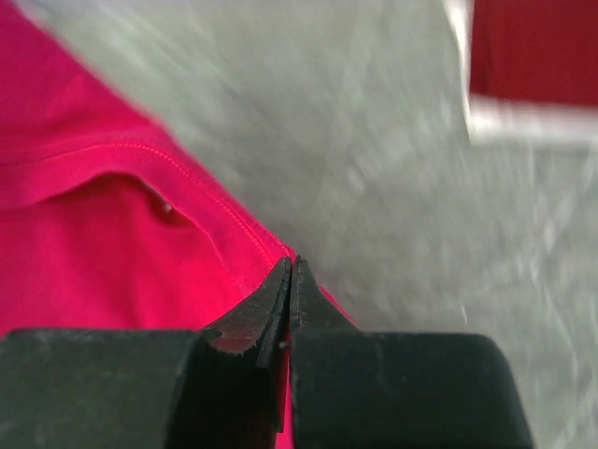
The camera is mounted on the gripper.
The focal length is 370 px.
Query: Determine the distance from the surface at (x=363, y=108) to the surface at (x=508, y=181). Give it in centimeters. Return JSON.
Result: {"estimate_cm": 19.6}
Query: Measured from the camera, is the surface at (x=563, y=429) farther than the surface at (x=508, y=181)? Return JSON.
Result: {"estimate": false}
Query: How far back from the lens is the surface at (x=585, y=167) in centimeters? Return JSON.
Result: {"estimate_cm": 43.2}
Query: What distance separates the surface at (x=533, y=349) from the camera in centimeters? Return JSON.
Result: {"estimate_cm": 38.6}
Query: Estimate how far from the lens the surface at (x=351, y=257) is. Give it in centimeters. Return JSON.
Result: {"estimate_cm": 42.2}
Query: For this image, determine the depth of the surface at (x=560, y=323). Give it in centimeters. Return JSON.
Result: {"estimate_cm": 39.1}
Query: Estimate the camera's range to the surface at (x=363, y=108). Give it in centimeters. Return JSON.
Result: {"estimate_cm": 46.9}
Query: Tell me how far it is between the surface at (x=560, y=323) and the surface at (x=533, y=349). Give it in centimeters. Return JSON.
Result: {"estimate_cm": 4.1}
